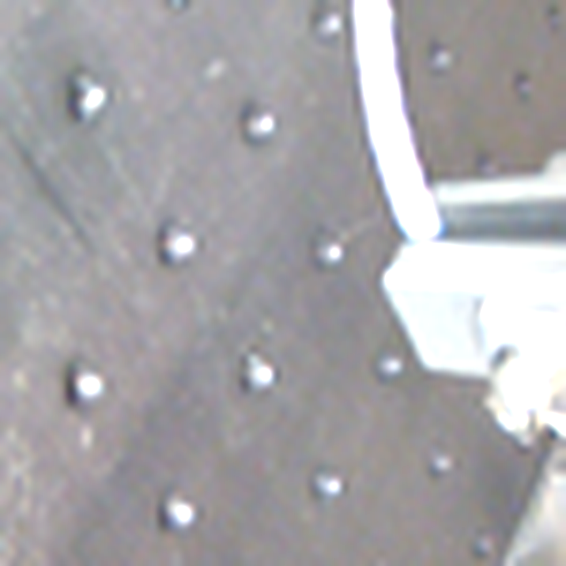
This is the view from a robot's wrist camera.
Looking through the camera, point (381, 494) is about 166 millimeters away.
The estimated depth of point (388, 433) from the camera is 168 millimeters.
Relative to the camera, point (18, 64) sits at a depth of 118 millimeters.
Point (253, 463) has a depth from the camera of 145 millimeters.
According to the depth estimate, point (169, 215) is 135 millimeters from the camera.
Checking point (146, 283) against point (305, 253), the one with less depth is point (146, 283).
